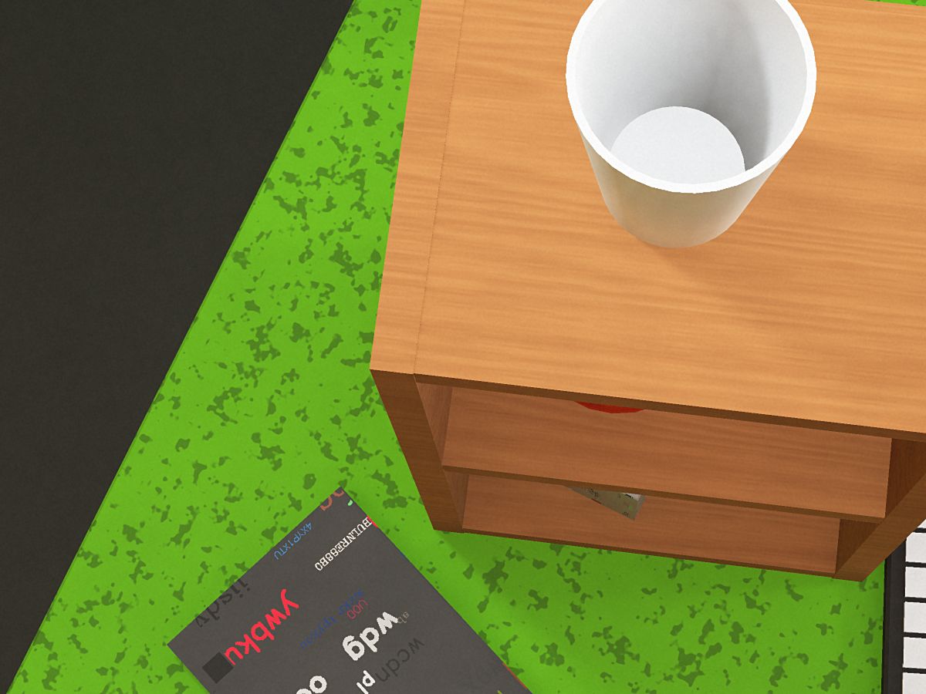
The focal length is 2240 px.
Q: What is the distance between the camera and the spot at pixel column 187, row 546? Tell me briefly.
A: Close to 1.25 metres.
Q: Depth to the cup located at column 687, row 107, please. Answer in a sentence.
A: It's about 0.86 metres away.
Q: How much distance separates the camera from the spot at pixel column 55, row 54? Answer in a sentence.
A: The camera is 2.00 metres from the spot at pixel column 55, row 54.
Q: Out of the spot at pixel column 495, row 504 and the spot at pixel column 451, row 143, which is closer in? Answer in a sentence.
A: Pretty sure it's the spot at pixel column 451, row 143.
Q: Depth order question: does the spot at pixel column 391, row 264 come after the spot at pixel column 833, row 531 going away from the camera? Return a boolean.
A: false
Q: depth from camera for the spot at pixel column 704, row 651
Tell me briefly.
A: Estimated at 1.22 metres.
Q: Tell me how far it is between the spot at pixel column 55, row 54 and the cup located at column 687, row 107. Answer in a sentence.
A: It's about 1.24 metres.
